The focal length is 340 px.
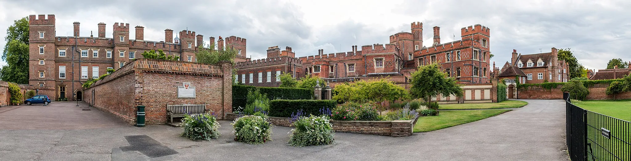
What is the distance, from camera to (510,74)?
5616 centimetres

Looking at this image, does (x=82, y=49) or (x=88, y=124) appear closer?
(x=88, y=124)

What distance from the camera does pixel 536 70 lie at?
61281 millimetres

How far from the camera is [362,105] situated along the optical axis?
1478 centimetres

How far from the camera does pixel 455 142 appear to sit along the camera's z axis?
35.0 ft

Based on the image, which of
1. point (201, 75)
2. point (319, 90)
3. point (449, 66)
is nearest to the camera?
point (201, 75)

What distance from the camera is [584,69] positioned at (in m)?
78.2

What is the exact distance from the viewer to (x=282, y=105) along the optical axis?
605 inches

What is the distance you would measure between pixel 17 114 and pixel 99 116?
424 cm

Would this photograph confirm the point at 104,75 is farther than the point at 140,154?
Yes

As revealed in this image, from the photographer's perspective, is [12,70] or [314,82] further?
[12,70]

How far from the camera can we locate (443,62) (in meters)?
48.8

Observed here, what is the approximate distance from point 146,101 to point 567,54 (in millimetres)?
80604

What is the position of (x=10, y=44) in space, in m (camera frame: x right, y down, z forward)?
(-46.13, -5.44, 50.62)

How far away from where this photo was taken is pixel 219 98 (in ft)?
57.4

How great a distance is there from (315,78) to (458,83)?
18321mm

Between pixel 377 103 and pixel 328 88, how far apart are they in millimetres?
4175

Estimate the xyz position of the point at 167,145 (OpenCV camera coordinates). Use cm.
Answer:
(-424, 187, 961)

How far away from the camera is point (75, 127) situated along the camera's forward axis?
1219 cm

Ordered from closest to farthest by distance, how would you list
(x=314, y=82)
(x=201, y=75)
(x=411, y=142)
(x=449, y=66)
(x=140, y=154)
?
(x=140, y=154) < (x=411, y=142) < (x=201, y=75) < (x=314, y=82) < (x=449, y=66)

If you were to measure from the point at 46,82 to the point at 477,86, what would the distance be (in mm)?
58927

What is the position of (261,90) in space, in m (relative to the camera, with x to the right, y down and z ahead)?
(-3.36, 0.59, 20.84)

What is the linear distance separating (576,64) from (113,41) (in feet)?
288
